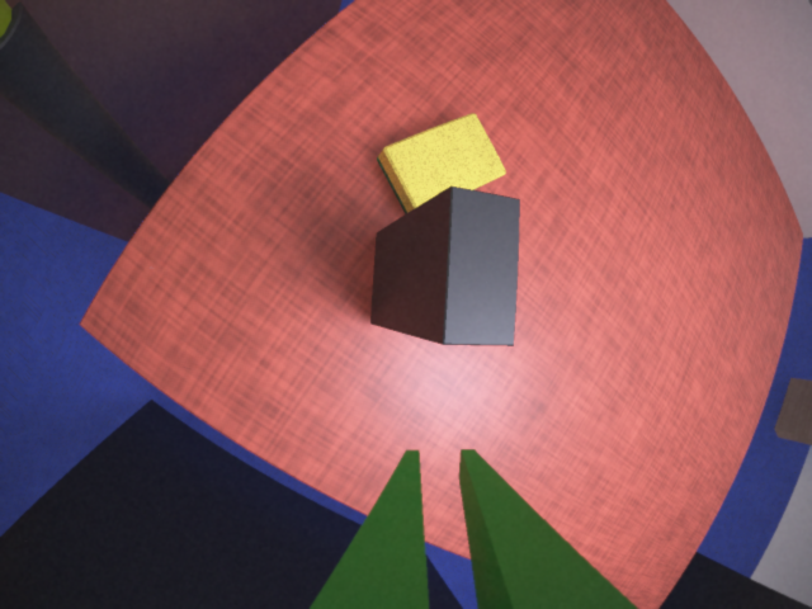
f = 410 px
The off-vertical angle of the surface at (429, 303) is 0°.
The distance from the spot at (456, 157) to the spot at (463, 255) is 17.2 centimeters.
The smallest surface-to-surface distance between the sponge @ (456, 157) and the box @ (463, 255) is 1.4 centimeters.
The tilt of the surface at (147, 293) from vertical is 90°.
